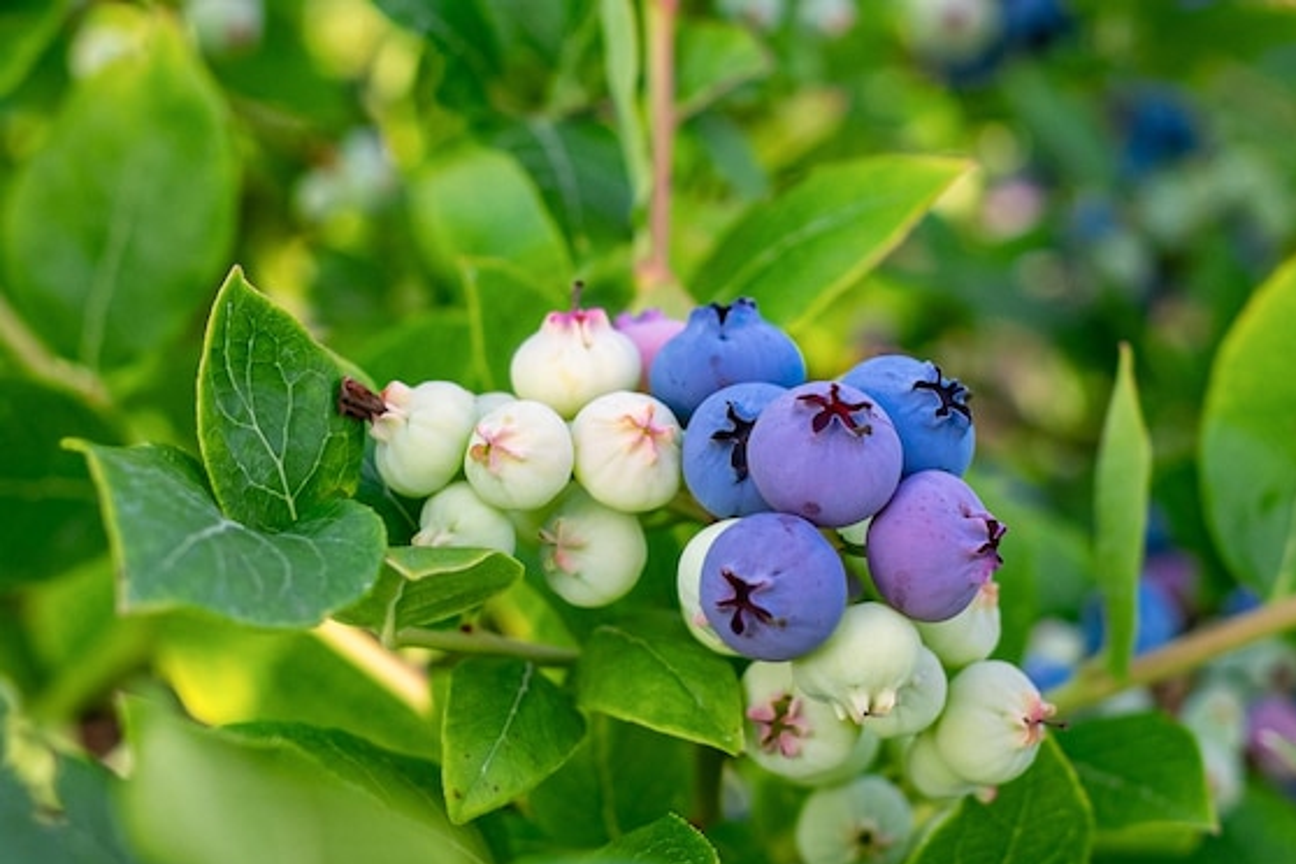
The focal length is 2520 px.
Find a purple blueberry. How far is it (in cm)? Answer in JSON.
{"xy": [723, 356], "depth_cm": 25.4}
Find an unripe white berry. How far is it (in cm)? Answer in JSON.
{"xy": [695, 586], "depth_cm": 24.9}
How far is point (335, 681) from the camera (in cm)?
30.8
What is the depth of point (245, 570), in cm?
22.1
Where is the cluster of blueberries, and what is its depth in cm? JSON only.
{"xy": [769, 553], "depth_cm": 23.8}
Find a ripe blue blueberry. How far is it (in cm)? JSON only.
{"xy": [825, 454], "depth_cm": 23.8}
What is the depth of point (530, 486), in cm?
24.9
